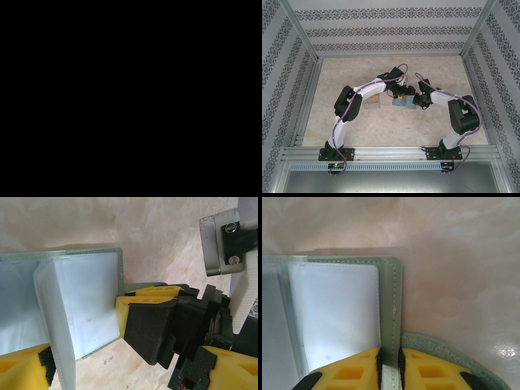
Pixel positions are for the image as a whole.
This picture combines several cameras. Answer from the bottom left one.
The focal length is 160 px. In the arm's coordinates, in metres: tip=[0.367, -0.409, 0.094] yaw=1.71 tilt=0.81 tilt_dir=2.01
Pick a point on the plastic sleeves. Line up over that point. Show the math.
Plastic sleeves: at (88, 306)
Spot straight below the gripper: (73, 320)
Error right in the picture ≈ 0.016 m
Error up in the picture ≈ 0.010 m
Picture right, in the arm's axes = (cos(yaw), sin(yaw)) = (cos(1.71), sin(1.71)) = (-0.139, 0.990)
Picture up, in the arm's axes = (-sin(yaw), cos(yaw)) = (-0.990, -0.139)
Move = error right × picture right + error up × picture up = 0.016 × (-0.139, 0.990) + 0.010 × (-0.990, -0.139) = (-0.012, 0.014) m
Goal = tip + move = (0.367, -0.409) + (-0.012, 0.014) = (0.355, -0.395) m
Length of the move = √((-0.012)² + 0.014²) = 0.018 m
Lined up before moving (within 0.02 m)? 0.018 < 0.02, so yes
